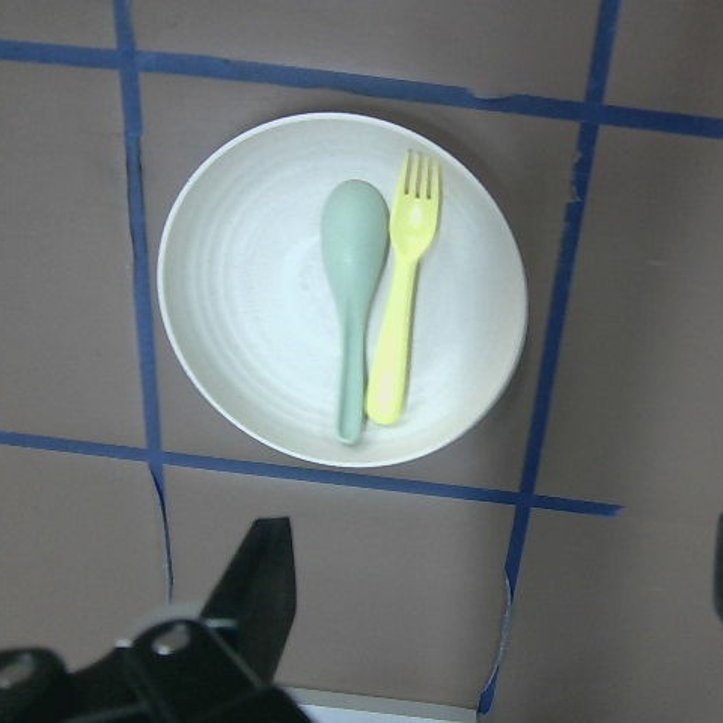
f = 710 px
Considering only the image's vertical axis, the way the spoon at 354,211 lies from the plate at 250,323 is up.
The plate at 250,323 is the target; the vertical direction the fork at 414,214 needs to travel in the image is down.
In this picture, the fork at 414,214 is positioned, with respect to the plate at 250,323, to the right.
